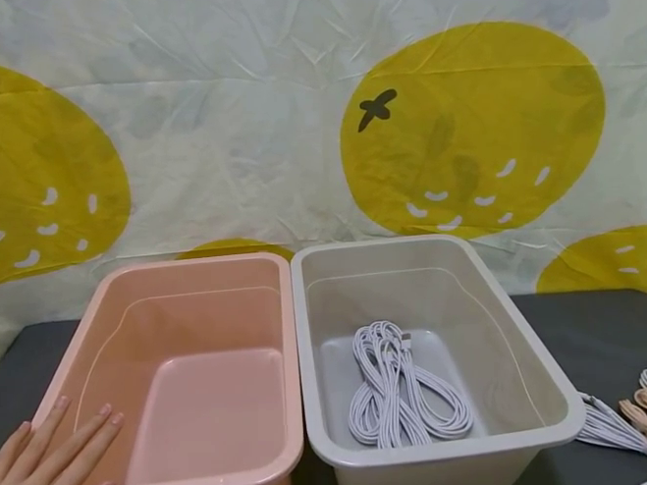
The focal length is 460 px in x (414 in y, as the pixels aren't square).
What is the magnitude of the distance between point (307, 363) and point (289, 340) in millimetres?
36

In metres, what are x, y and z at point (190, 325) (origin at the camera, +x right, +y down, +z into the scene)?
(-0.188, 0.130, 0.646)

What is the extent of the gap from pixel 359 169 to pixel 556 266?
369 millimetres

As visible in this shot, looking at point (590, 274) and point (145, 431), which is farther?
point (590, 274)

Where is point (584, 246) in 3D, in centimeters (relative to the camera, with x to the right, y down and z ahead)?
(40.0, 0.7, 70.2)

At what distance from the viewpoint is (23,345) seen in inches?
29.54

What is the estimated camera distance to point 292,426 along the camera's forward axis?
369mm

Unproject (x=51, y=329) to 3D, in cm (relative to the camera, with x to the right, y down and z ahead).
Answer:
(-45.9, 16.3, 77.4)

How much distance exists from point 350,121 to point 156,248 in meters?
0.36

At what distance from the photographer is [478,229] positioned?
692 mm

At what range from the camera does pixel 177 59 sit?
21.42 inches

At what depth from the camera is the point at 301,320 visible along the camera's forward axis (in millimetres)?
477

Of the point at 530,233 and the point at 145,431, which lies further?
the point at 530,233

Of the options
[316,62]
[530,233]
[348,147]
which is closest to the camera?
[316,62]

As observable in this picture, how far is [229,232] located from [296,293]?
0.22m

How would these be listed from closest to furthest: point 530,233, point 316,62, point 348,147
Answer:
1. point 316,62
2. point 348,147
3. point 530,233

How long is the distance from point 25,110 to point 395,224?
0.50m

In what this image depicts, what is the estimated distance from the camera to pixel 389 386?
1.810 feet

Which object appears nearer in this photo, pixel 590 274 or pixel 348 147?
pixel 348 147

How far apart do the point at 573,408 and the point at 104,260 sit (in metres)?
0.65

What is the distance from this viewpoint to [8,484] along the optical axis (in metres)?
0.32

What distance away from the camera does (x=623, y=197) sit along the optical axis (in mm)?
645

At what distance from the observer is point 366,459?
343 millimetres
